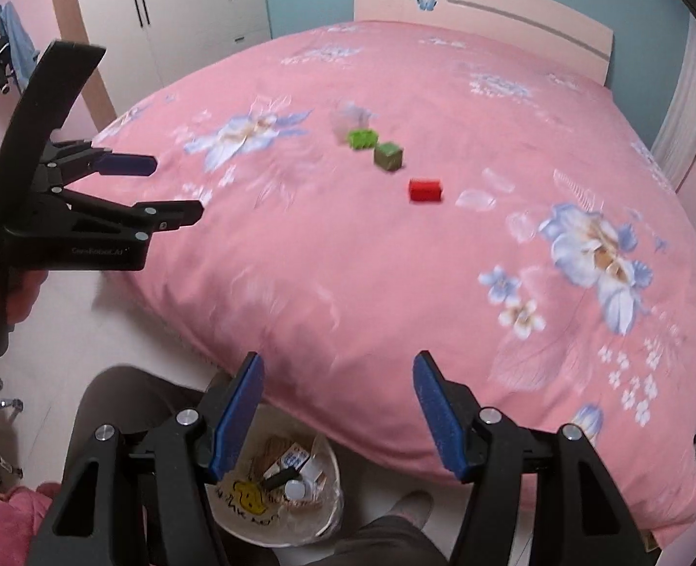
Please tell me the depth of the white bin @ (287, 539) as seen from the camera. 33.8 cm
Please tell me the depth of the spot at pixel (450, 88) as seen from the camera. 60.9 cm
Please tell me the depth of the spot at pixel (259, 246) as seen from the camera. 30.8 cm
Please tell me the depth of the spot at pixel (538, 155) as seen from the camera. 42.7 cm
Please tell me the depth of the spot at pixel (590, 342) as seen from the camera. 24.3 cm
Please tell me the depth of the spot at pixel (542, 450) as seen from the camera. 6.3 cm
